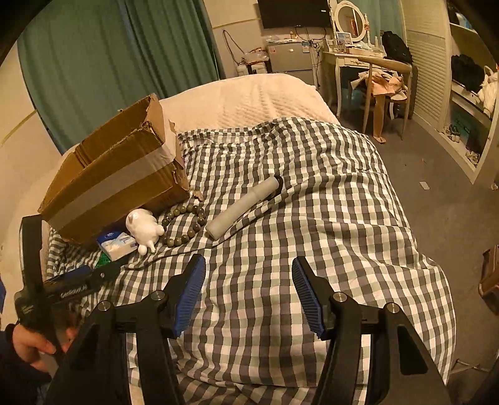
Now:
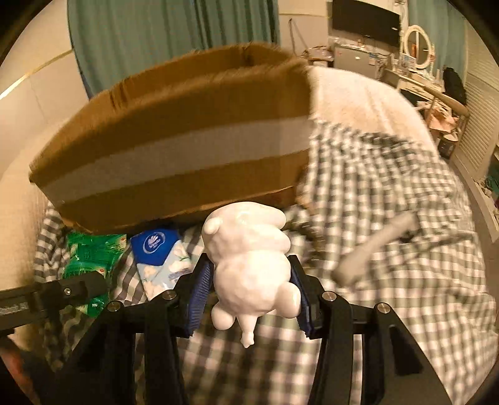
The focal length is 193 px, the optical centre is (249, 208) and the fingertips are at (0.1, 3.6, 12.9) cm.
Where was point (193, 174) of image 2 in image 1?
[117, 195]
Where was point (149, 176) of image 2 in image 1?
[98, 201]
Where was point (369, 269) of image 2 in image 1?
[232, 225]
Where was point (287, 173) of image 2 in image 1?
[167, 179]
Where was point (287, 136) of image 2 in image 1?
[152, 161]
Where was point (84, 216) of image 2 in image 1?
[74, 233]
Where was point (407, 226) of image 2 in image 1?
[269, 189]
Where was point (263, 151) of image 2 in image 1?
[145, 173]
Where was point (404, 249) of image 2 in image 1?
[264, 205]
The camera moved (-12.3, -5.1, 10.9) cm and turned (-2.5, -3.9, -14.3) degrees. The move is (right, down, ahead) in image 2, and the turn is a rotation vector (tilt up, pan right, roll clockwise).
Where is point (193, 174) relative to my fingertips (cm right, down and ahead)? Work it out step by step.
Match in image 1: (117, 195)
Lens distortion: too large to triangulate
Depth: about 13.9 cm
Right of the camera: about -4.2 cm
Down from the camera: about -2.6 cm
Offset = (right, down, depth) - fingertips = (-4.2, -2.6, 13.9) - (0.1, 3.6, 12.9) = (-4.3, -6.2, 1.0) cm
Between the fingers? no
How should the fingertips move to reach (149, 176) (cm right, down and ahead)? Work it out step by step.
Match in image 1: (98, 201)
Lens distortion: too large to triangulate
Depth: about 13.0 cm
Right of the camera: about -7.5 cm
Down from the camera: about -2.5 cm
Offset = (right, down, depth) - fingertips = (-7.5, -2.5, 13.0) - (0.1, 3.6, 12.9) = (-7.6, -6.1, 0.1) cm
Between the fingers? no
